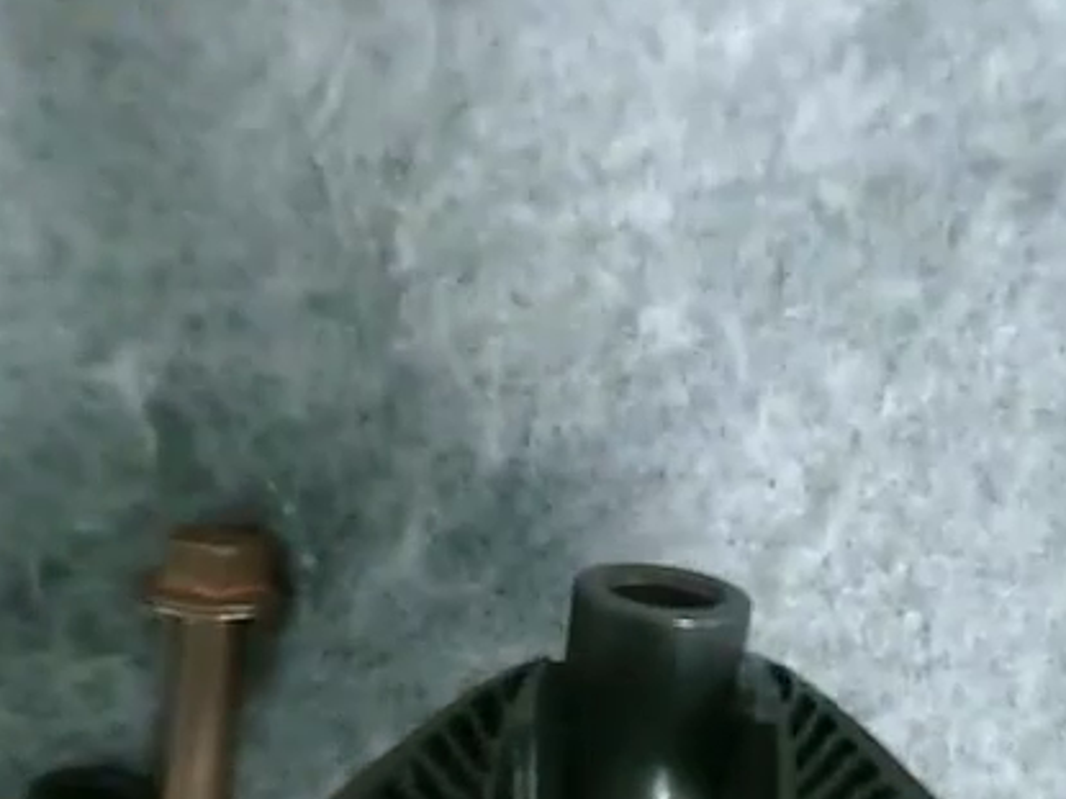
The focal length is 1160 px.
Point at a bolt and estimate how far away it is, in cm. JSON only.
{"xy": [199, 723], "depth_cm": 15.9}
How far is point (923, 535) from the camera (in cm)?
15.2
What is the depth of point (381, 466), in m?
0.160
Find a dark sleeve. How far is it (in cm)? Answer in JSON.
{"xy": [640, 748], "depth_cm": 10.9}
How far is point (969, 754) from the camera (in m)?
0.154
